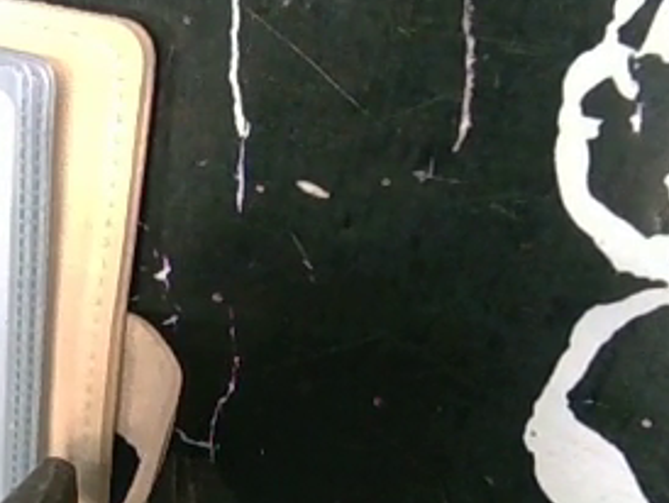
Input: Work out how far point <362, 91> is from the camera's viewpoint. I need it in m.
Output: Around 0.124 m.
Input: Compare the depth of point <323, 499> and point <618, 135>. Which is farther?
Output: Point <323, 499>.
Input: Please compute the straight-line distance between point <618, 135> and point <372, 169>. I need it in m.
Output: Around 0.029 m.
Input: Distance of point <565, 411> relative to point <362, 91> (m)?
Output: Around 0.049 m.
